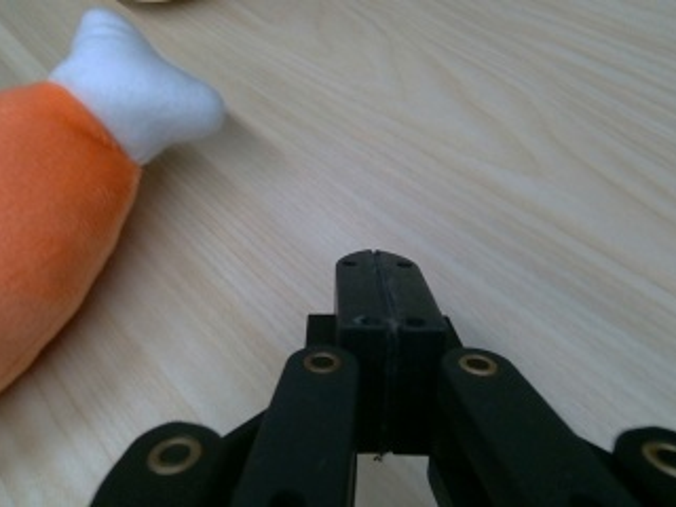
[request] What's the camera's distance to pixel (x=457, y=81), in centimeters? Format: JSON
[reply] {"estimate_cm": 17.7}
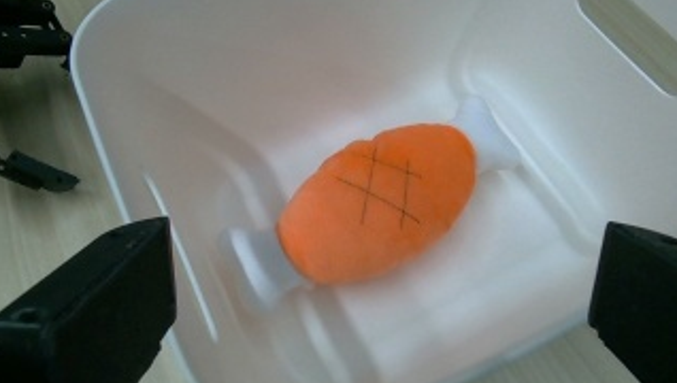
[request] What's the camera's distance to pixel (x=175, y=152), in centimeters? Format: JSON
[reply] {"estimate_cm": 25.0}
